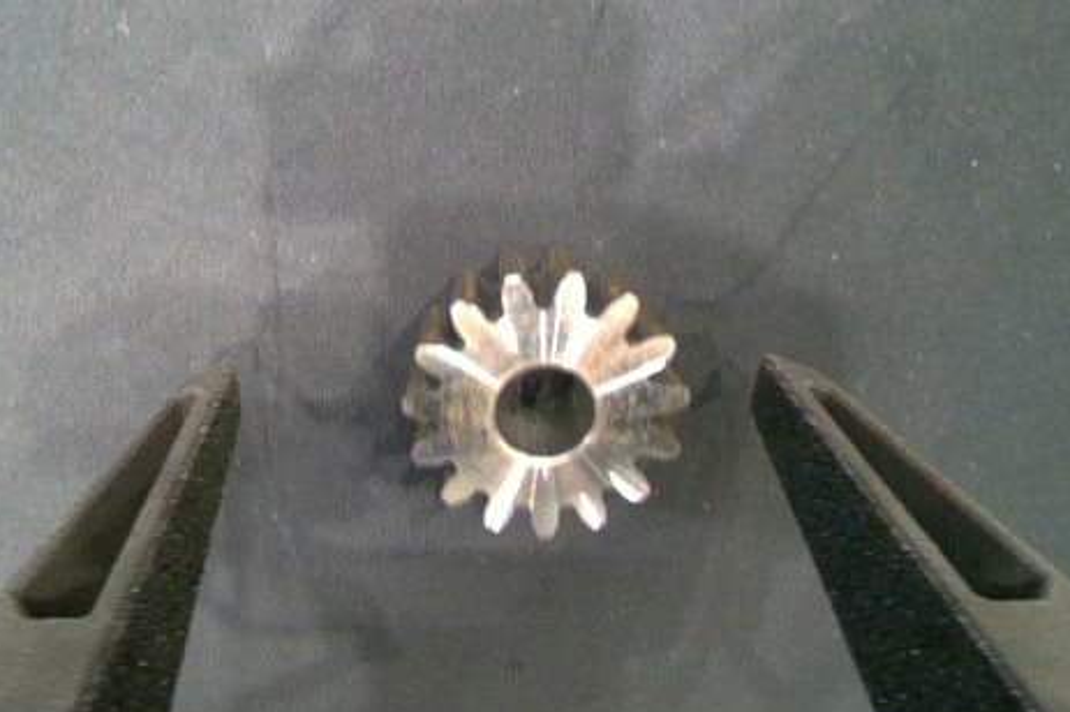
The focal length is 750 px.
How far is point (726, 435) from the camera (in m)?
0.135
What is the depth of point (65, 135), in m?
0.123
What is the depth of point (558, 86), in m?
0.115
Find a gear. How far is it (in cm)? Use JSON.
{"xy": [581, 403], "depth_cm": 11.3}
